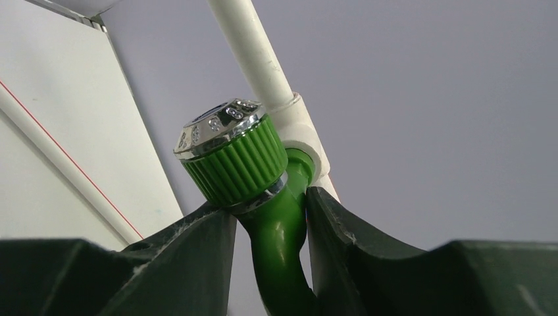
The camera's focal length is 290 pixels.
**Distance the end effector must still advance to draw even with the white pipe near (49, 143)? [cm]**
Roughly 19.5 cm ahead of the tips.

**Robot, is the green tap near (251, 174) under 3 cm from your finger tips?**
No

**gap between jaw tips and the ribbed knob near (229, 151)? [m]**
That's about 0.065 m.

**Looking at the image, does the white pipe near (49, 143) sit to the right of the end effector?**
No

